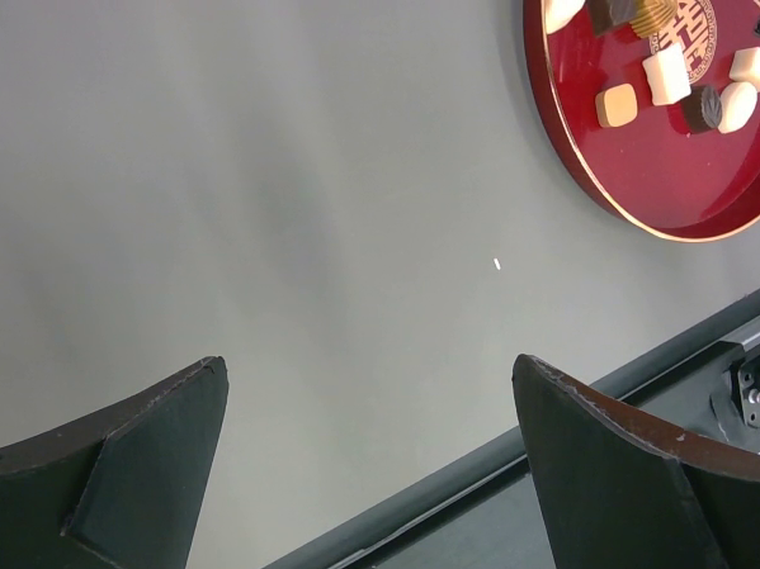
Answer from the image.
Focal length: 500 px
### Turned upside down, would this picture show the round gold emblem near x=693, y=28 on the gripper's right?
no

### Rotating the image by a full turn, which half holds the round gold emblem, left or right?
right

